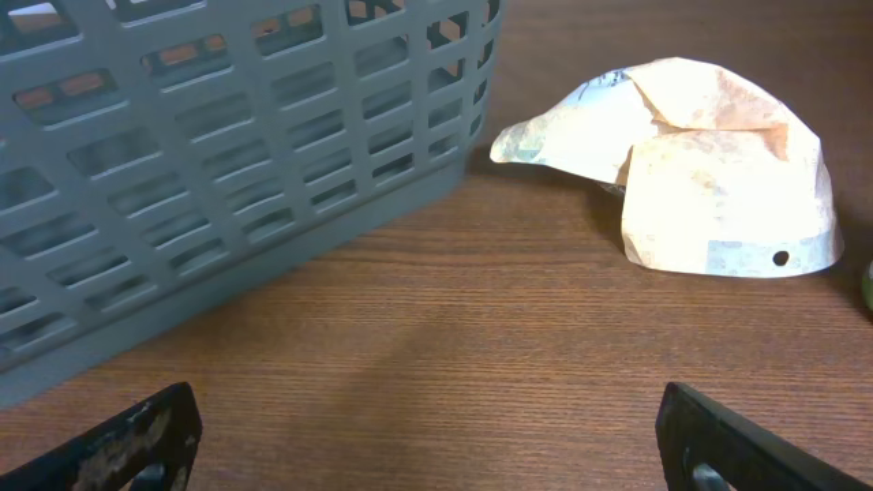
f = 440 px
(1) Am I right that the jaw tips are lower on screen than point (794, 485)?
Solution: No
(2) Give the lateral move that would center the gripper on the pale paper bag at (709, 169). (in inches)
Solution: Right 6.0 inches
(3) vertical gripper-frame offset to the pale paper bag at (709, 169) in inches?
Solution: Up 0.3 inches
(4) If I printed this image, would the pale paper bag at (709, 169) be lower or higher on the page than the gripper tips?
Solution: Higher
